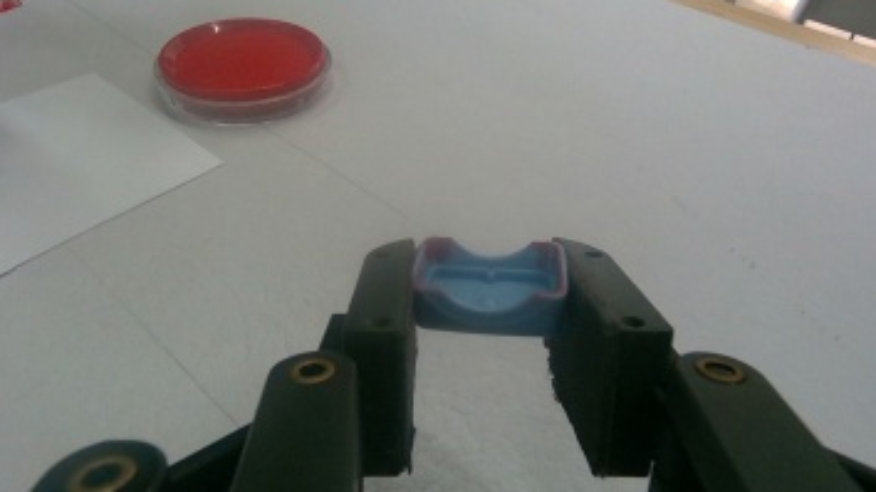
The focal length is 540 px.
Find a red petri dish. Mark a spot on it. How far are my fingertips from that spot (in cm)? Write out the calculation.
Where the fingertips would meet: pixel (477, 285), depth ~ 11.2 cm
Red petri dish: pixel (241, 67), depth ~ 24.7 cm
Ahead = object depth - fingertip depth = 24.7 - 11.2 = 13.5 cm
Right of the fingertips ~ -9.8 cm
Down from the fingertips ~ -9.2 cm
Total distance = sqrt(ahead**2 + right**2 + down**2) = sqrt(13.5**2 + (-9.8)**2 + (-9.2)**2) = 19.1 cm
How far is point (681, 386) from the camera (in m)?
0.067
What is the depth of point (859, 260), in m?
0.205
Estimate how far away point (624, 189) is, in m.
0.225
